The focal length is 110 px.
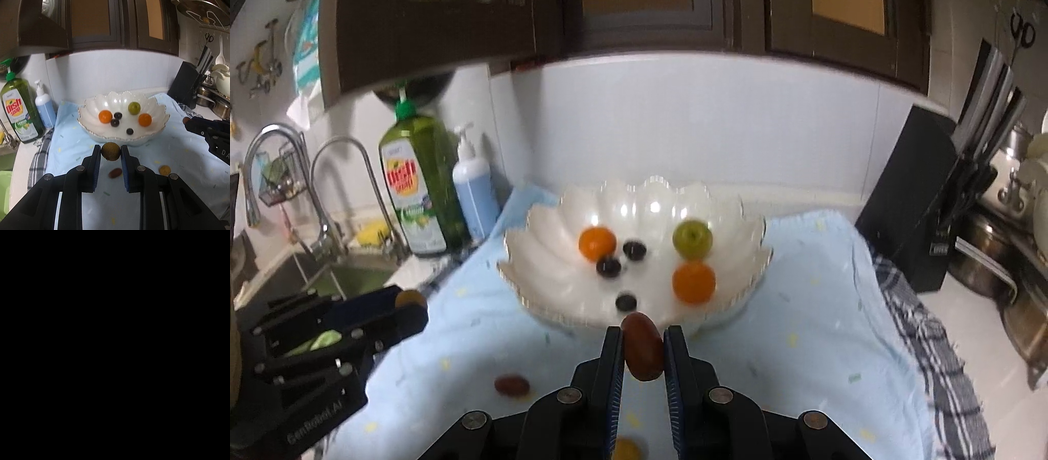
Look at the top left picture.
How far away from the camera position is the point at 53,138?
304 mm

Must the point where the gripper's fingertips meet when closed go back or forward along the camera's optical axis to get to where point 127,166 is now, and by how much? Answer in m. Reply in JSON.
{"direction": "back", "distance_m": 0.050}

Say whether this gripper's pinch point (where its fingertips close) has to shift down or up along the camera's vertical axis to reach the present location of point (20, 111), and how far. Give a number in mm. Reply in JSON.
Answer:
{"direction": "up", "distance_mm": 54}

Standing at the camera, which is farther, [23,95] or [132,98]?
[132,98]

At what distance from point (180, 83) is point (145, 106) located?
252 mm

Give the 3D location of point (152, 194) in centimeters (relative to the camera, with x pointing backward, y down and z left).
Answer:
(-4.7, 4.4, -2.2)

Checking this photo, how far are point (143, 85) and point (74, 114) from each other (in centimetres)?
34.9

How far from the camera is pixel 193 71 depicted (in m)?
0.360

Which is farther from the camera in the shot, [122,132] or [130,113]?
[130,113]

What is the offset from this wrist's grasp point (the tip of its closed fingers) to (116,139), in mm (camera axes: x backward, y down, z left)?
(-88, 7, -8)

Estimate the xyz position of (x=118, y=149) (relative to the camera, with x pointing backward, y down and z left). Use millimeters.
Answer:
(-118, 39, -4)

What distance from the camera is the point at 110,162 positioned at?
9.52 inches

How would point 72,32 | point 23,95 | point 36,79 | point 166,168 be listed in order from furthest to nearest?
1. point 72,32
2. point 36,79
3. point 23,95
4. point 166,168

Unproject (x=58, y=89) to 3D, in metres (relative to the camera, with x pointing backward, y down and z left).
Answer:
(-0.366, -0.098, 0.215)

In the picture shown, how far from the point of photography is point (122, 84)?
468mm

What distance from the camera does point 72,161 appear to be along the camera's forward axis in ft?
0.787

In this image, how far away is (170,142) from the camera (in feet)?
0.943

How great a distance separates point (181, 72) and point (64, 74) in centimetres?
51.8

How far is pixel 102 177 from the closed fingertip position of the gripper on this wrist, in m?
0.126

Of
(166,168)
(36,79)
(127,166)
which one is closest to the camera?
(127,166)

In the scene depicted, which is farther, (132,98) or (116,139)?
(132,98)

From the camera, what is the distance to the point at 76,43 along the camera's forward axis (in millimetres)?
420

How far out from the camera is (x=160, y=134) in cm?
32.0

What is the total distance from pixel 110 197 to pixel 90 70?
40.4 centimetres

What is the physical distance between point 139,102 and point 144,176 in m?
0.381

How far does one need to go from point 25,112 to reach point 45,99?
84 mm

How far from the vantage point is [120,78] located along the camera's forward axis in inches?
17.71
